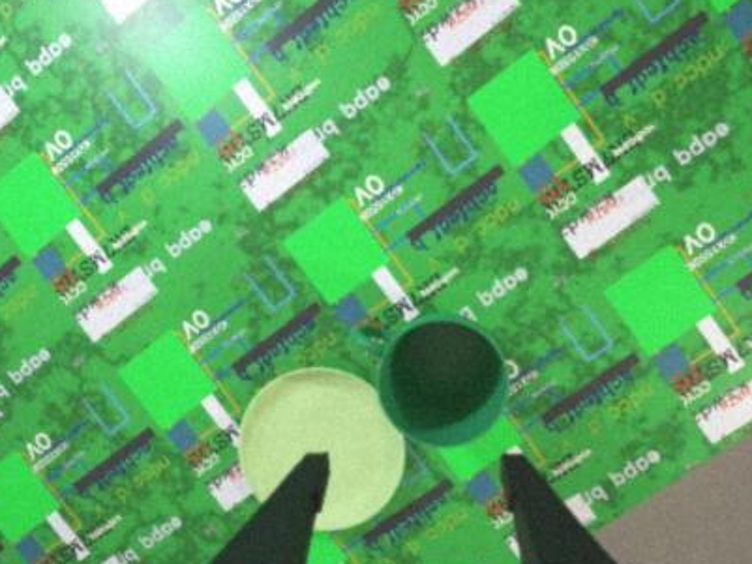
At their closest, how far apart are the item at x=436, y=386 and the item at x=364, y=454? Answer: 23 mm
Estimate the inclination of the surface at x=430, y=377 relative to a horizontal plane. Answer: 1 deg
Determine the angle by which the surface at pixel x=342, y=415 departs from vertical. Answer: 90 deg
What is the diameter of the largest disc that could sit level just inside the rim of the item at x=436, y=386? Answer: 86 mm
